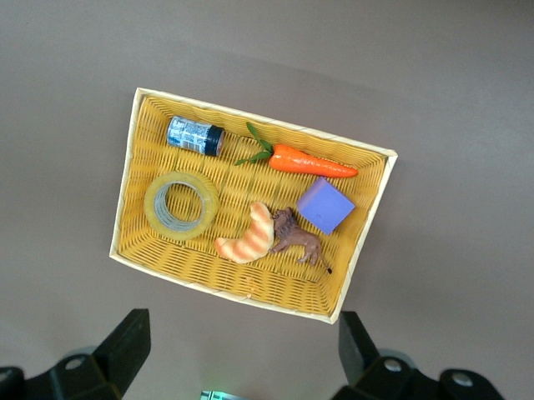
The tape is positioned to the gripper's left.
The tape lies ahead of the gripper tips, along the gripper axis, by 14.3in.
